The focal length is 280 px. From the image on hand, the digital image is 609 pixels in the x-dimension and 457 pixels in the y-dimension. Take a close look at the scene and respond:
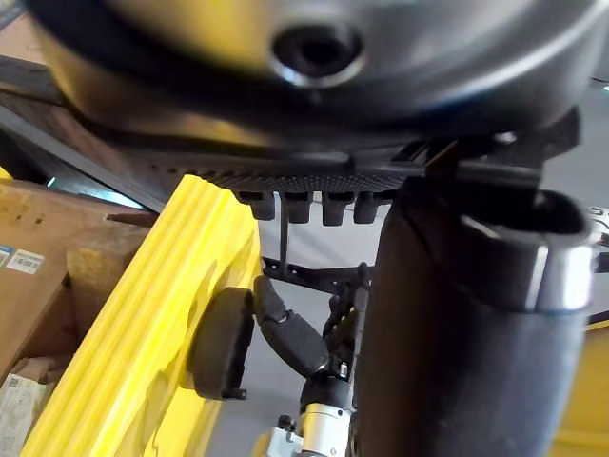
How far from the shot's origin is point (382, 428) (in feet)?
0.209

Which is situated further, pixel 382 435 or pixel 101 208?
pixel 101 208

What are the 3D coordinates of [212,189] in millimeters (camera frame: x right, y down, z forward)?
(-101, -52, 270)

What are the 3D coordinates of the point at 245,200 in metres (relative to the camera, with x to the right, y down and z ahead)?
(-0.026, -0.016, 0.100)

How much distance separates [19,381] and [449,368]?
1.856 ft

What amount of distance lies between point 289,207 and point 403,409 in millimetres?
79

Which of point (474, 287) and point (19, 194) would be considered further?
point (19, 194)

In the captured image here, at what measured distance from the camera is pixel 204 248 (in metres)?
0.264

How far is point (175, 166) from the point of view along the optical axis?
62 mm

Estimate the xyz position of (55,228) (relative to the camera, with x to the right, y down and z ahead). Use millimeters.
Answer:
(-456, -30, 492)

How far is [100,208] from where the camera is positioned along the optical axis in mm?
501

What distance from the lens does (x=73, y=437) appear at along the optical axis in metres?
0.186

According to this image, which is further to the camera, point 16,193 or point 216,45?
point 16,193

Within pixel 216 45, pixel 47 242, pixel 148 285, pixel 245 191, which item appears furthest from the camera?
pixel 47 242

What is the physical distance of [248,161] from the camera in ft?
0.198

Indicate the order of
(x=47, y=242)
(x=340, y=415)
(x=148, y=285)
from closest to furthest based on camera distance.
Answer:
(x=148, y=285), (x=340, y=415), (x=47, y=242)

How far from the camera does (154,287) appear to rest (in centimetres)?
23.0

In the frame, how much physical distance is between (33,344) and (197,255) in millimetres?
390

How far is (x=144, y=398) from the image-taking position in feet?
0.737

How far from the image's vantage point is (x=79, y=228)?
491 millimetres

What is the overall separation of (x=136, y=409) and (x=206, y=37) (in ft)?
0.859

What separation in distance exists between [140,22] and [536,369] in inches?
3.08

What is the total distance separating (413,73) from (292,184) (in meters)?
0.040
